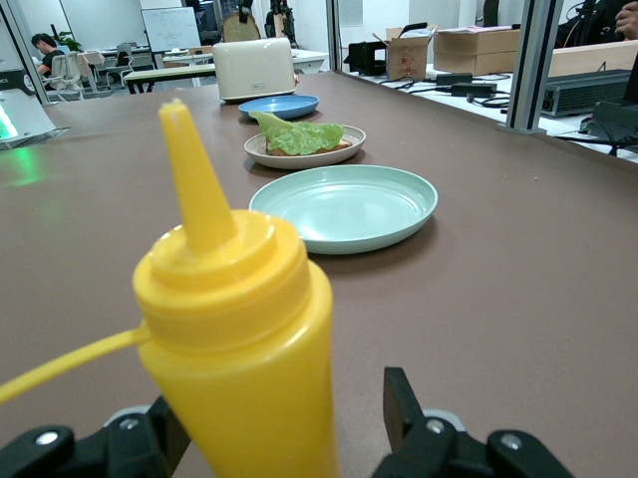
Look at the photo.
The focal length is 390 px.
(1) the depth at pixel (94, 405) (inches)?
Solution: 9.0 in.
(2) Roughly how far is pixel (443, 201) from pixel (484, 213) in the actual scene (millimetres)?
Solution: 51 mm.
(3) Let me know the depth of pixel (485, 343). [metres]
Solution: 0.249 m.
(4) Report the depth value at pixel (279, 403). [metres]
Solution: 0.093 m.
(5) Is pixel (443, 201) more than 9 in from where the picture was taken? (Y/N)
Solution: Y.
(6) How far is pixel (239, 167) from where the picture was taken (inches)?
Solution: 24.0 in.
